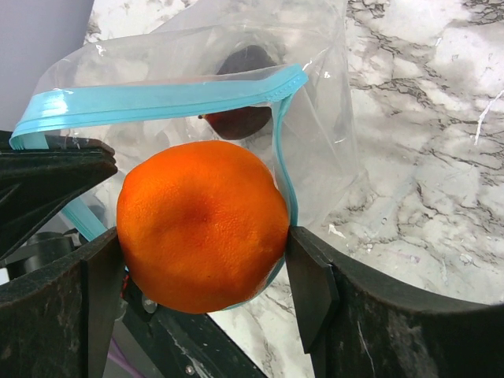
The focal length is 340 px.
### Left or right: which way must the jaws travel to line up with the light-blue zipper?
left

### How far is the bag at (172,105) laterally from where the fingertips are, in cm? Use signs: + is right.
-1.0

### What's the approach distance from the fingertips to the bag, in cm?
1.2

### Along the approach direction, how far is the light-blue zipper past the fingertips, in cm?
0.9

